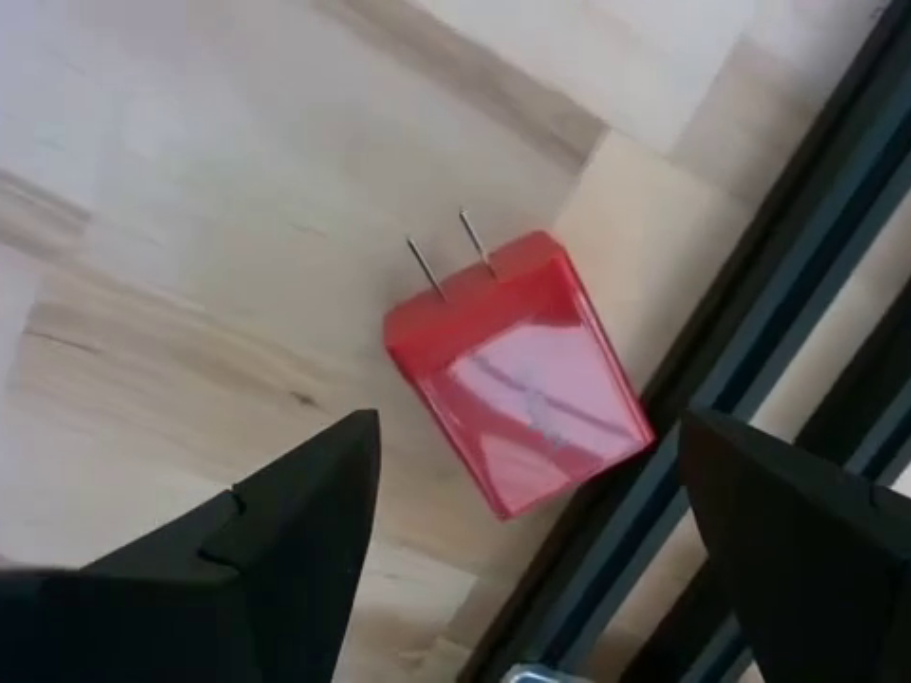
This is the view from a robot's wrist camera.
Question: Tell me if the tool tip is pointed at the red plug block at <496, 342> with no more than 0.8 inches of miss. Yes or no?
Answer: Yes.

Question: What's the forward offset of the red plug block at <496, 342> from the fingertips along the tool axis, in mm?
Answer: 37 millimetres.

